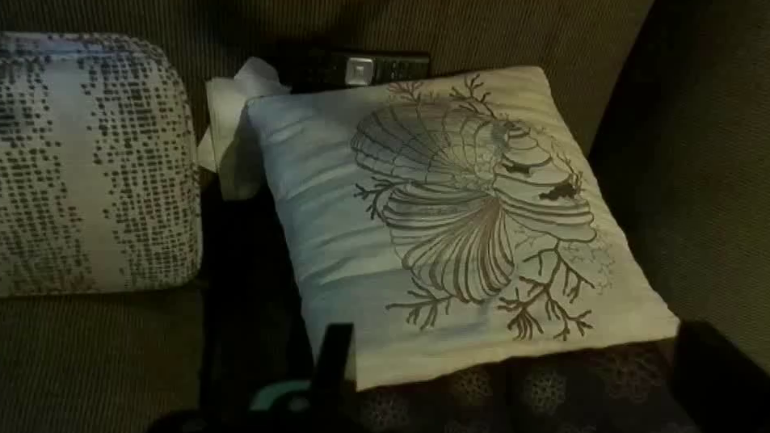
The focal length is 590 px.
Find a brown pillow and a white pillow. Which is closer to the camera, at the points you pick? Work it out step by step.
Brown pillow: pixel (548, 395), depth ≈ 66.1 cm
White pillow: pixel (48, 173), depth ≈ 58.3 cm
Compare the depths: 58.3 < 66.1
Answer: white pillow
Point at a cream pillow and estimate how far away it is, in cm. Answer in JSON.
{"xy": [467, 222], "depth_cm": 61.8}
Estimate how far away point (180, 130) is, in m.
0.627
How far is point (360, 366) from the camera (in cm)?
51.4
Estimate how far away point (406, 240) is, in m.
0.595
